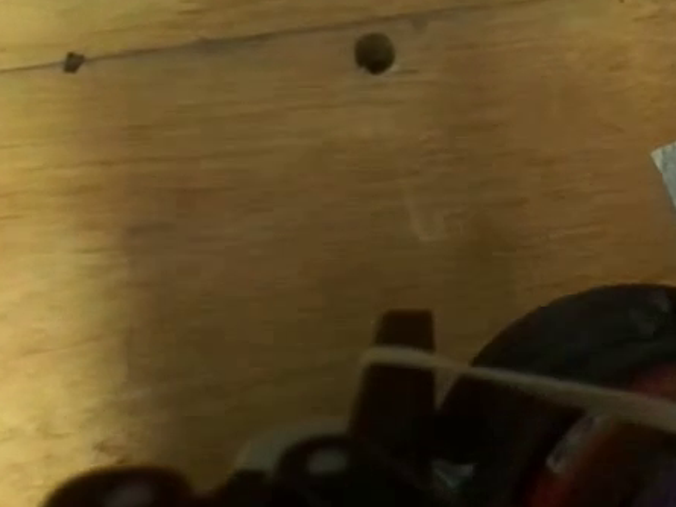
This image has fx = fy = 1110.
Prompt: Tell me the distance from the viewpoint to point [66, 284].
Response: about 26.6 centimetres

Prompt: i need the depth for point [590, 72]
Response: about 26.2 centimetres

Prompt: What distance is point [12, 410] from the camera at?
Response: about 26.4 centimetres

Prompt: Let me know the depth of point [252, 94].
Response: about 26.6 centimetres

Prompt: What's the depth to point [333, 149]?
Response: about 26.5 centimetres

